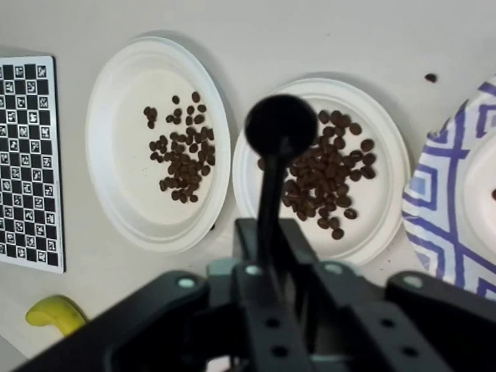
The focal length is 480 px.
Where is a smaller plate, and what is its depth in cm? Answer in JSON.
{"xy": [331, 95], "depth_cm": 34.9}
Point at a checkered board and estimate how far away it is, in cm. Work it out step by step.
Pixel: (2, 88)
Opposite edges: (0, 59), (11, 262)
Apparent size = √((11 - 0)² + (262 - 59)²) = 203 px
True size ≈ 29.3 cm
Distance from the camera = focal length × true size / apparent size = 480 × 29.3 / 203 = 69.3 cm
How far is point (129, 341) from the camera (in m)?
0.098
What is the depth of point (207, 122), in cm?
44.9
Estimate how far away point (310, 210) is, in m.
0.385
